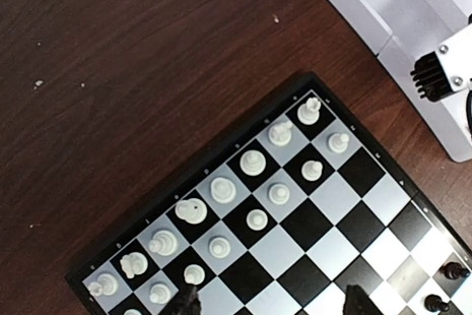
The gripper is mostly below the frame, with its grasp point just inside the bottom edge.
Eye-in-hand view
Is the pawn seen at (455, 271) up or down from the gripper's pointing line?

For pointing at the pawn seen at (455, 271), the required vertical shift in gripper coordinates is down.

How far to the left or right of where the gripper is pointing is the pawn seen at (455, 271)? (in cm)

15.9 cm to the right to line up with the pawn seen at (455, 271).

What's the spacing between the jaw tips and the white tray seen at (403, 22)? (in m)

approx 0.320 m

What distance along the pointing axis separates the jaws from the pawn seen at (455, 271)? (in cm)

11.3 cm from the fingertips.

